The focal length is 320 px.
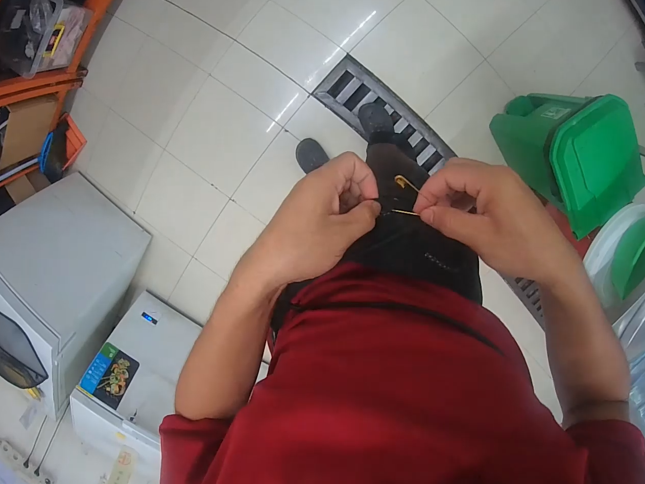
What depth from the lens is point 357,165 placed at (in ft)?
0.903

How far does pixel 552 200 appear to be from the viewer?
800 mm

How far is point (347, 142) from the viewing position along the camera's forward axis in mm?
1196

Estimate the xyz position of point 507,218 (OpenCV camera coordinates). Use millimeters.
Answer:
(133, -19, 199)

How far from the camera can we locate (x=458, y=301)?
29.4cm

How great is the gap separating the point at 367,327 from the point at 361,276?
72 millimetres

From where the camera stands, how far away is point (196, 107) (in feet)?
3.859

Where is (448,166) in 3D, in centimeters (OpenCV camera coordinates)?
(9.9, -6.1, 23.0)

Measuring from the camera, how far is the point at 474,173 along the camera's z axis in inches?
8.36

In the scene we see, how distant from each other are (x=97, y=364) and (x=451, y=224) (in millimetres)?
1544

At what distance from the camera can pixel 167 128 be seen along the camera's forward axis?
1.210m

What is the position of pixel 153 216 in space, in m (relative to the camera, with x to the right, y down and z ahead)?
(-0.868, -0.144, 1.442)

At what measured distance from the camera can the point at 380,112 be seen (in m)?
1.149

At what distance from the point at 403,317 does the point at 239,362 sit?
0.160m

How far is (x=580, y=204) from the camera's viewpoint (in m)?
0.709
